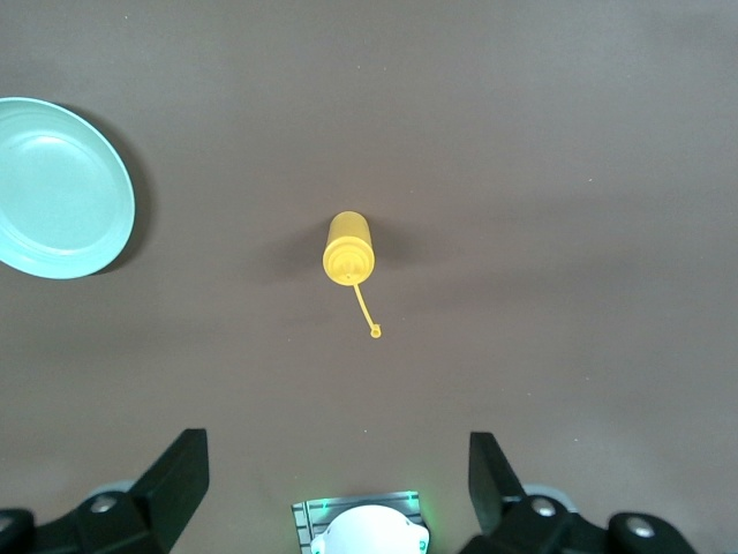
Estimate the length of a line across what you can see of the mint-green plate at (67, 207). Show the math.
Real size: about 19.1 cm
Edges: (67, 110), (67, 277)
Apparent size = 277 - 110 = 167 px
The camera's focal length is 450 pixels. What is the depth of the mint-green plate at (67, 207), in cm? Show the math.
Depth = focal length * real size / apparent size = 450 * 19.1 / 167 = 51.5 cm
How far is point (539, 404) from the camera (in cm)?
64.6
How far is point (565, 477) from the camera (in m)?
0.695
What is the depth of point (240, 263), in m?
0.553
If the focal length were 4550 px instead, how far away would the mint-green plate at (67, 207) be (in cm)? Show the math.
Depth = focal length * real size / apparent size = 4550 * 19.1 / 167 = 520.4 cm
